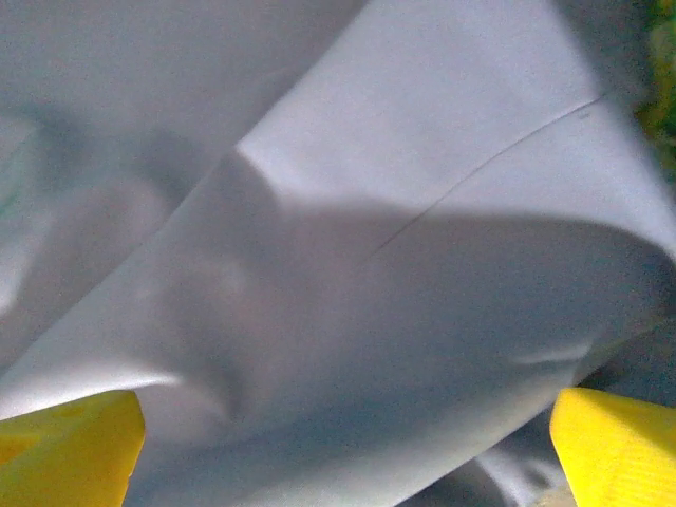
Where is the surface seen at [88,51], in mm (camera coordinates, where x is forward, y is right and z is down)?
(221, -136, -111)

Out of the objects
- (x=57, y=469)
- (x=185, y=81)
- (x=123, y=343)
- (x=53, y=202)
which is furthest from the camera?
(x=53, y=202)

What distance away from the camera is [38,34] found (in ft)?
0.765

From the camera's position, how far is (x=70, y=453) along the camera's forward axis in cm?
7.1

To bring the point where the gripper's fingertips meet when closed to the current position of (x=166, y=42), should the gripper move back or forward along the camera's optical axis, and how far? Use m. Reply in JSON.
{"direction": "forward", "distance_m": 0.111}

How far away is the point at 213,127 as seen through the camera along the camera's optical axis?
194 millimetres

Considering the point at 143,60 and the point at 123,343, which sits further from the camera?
the point at 143,60

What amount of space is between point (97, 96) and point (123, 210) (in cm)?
6.6

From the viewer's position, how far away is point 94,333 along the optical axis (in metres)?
0.161

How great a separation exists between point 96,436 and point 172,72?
0.180 meters

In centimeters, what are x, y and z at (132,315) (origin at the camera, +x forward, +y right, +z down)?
(15.7, -7.9, 2.2)

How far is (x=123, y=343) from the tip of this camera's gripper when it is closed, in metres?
0.106

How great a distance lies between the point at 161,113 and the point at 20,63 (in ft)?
0.360

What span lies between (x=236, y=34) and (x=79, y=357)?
0.512 feet

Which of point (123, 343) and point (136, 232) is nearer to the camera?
point (123, 343)

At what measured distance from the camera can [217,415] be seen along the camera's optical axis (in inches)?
6.31

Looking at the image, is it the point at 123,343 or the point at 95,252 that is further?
the point at 95,252

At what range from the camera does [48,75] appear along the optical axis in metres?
0.230

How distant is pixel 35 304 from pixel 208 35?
16.7 centimetres

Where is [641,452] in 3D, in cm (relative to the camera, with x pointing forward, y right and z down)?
(6.7, 4.9, 3.2)

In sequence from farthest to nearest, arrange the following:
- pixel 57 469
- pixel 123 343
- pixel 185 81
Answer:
pixel 185 81 > pixel 123 343 > pixel 57 469

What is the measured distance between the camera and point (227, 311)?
15.6 cm

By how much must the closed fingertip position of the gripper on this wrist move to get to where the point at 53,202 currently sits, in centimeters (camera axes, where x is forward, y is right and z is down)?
(12.7, -15.5, -6.4)

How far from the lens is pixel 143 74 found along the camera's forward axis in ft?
0.683

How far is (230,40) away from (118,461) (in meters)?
0.179

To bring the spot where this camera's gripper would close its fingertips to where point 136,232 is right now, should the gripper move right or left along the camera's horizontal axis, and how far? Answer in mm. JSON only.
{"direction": "left", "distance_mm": 102}

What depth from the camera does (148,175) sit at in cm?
20.5
